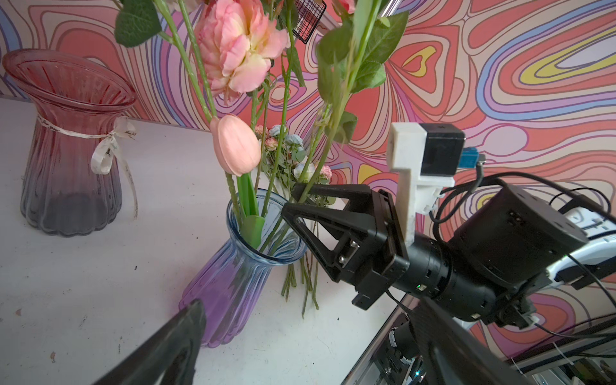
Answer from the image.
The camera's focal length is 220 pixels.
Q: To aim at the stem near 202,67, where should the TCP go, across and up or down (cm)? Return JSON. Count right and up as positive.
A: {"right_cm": -8.0, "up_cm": 9.2}
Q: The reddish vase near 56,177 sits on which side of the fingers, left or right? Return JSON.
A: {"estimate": "left"}
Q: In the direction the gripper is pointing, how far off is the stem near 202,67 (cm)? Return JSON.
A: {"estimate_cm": 12.5}
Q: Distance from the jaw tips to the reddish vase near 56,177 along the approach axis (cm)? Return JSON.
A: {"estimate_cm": 18.3}
